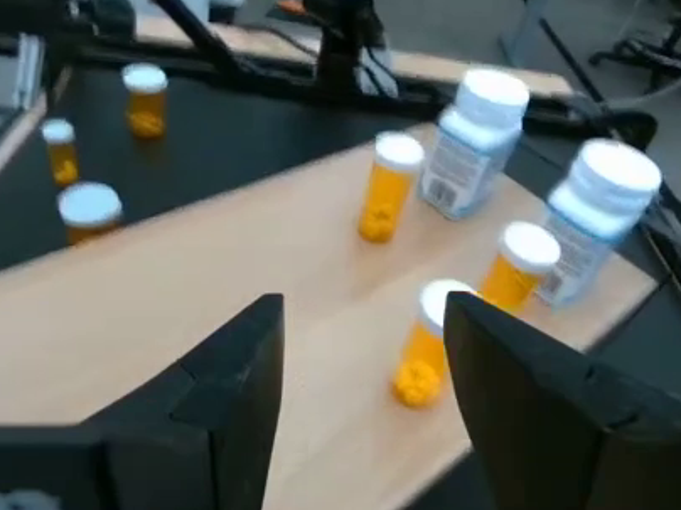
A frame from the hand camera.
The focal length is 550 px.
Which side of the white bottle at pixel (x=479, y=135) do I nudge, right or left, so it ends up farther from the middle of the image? left
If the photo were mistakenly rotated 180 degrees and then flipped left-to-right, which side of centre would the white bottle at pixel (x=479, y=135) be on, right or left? right
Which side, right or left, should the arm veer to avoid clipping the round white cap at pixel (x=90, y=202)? right
